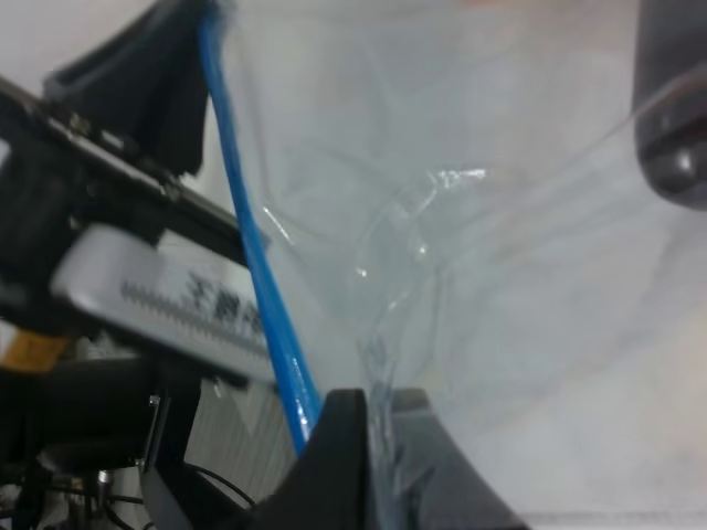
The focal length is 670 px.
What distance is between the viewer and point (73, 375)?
1.911 ft

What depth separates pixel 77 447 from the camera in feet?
1.885

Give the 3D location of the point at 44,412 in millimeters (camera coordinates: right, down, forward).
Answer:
(-255, 120, 556)

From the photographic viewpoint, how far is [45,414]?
0.557 m

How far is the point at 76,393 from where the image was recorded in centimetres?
57.4

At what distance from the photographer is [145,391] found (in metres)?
0.601

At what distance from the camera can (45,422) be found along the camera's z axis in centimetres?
55.5

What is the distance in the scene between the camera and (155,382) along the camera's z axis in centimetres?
60.4

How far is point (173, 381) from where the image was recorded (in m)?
0.586

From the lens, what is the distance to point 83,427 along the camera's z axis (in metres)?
0.573
